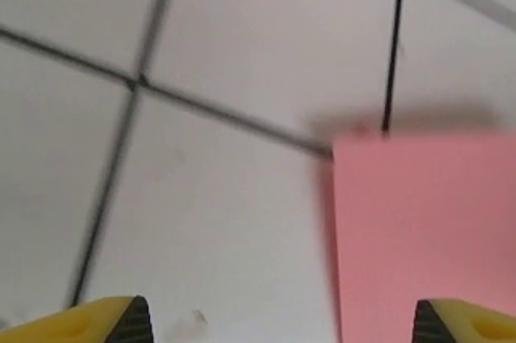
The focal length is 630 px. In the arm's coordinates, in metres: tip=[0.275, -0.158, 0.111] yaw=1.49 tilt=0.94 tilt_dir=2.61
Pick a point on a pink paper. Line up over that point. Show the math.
Pink paper: pixel (444, 216)
Where the gripper would land: (91, 326)
Offset right in the picture ≈ 0.118 m
Offset up in the picture ≈ 0.038 m
Picture right, in the arm's axes = (cos(yaw), sin(yaw)) = (cos(1.49), sin(1.49)) = (0.081, 0.997)
Picture up, in the arm's axes = (-sin(yaw), cos(yaw)) = (-0.997, 0.081)
Move = offset right * picture right + offset up * picture up = 0.118 * (0.081, 0.997) + 0.038 * (-0.997, 0.081) = (-0.028, 0.121) m
Target = tip + move = (0.275, -0.158) + (-0.028, 0.121) = (0.247, -0.037) m
Length of the move = sqrt((-0.028)^2 + 0.121^2) = 0.124 m
Lined up already (within 0.02 m)? 0.124 >= 0.02, so no
